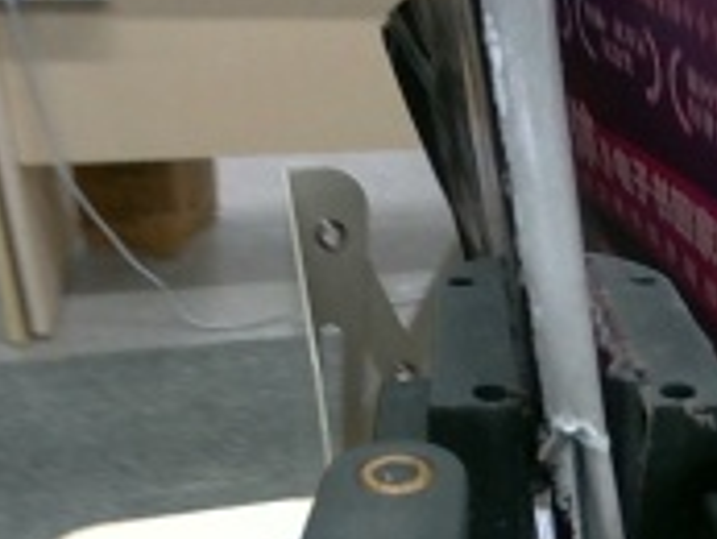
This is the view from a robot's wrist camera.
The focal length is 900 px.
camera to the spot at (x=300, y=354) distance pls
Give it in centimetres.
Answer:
Around 160.3 centimetres.
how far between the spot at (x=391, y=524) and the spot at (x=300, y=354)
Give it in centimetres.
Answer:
Around 154.6 centimetres.
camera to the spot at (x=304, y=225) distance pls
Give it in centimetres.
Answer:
Around 26.2 centimetres.
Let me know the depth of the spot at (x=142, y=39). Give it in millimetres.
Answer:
Around 1394 millimetres.
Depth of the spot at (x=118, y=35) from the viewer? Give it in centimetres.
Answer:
Around 138.7 centimetres.
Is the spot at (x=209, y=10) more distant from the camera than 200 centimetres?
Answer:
No.
